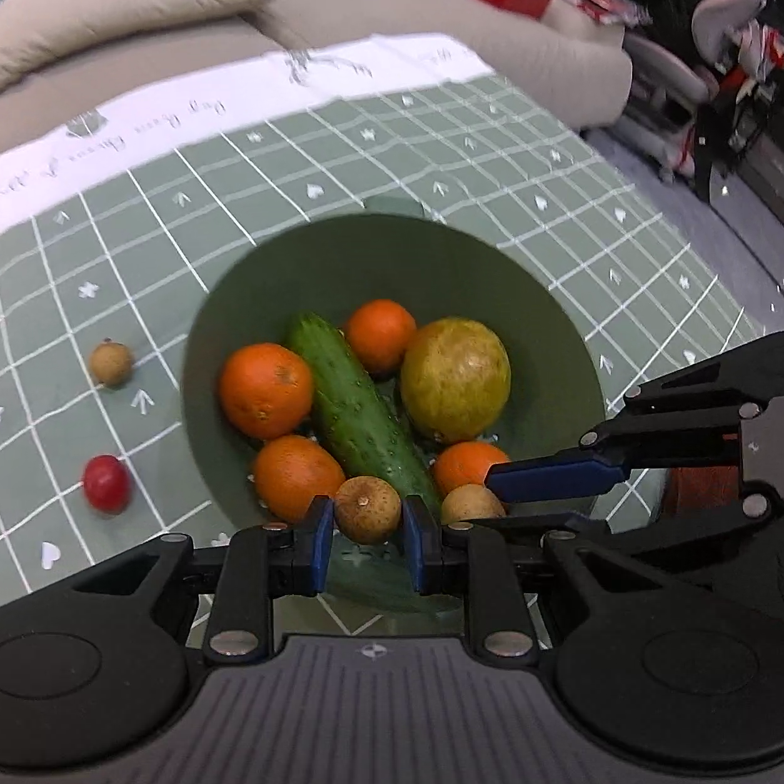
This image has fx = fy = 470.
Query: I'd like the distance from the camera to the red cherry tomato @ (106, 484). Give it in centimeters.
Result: About 20.4 cm.
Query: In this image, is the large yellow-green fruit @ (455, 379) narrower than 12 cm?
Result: Yes.
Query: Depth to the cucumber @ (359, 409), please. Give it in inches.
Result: About 8.9 in.
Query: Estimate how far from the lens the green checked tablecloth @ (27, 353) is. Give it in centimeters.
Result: About 24.2 cm.
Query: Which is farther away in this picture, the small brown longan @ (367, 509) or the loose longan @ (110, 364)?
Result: The loose longan.
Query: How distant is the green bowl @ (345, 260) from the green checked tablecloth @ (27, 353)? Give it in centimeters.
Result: About 21.5 cm.
